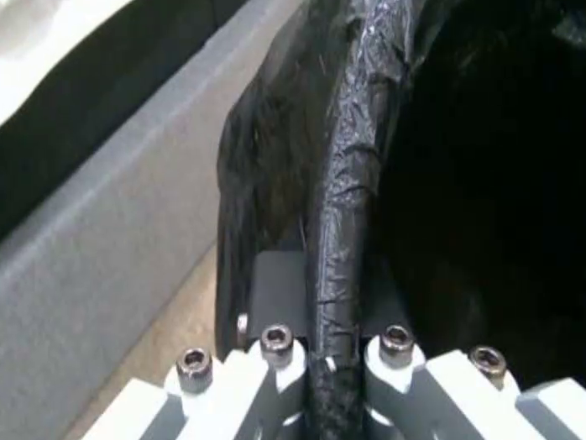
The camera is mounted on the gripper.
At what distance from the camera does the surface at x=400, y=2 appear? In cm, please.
10.8 centimetres
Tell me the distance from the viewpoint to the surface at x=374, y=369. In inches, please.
3.6 inches
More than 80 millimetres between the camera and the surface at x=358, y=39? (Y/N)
Y
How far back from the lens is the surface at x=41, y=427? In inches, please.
14.7 inches
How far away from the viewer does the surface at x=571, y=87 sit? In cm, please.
18.2 centimetres
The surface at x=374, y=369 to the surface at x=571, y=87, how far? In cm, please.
15.2 centimetres
